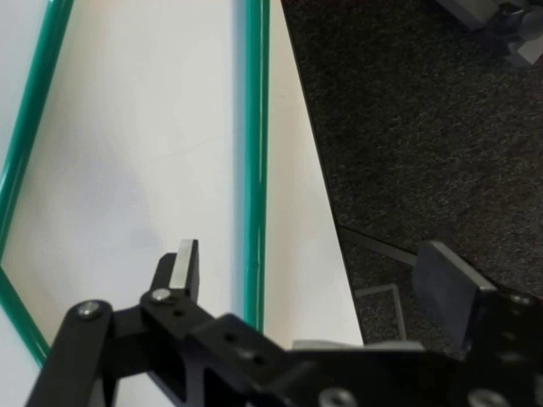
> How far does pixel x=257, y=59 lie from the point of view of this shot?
155 mm
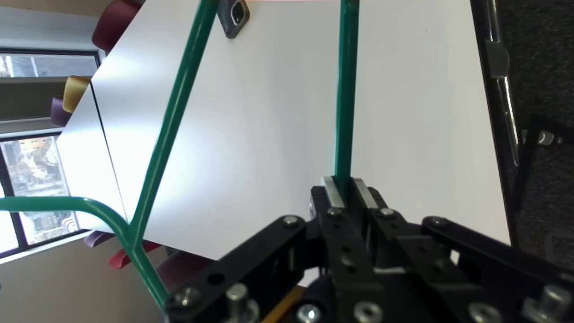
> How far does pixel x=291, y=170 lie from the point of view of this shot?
572 mm
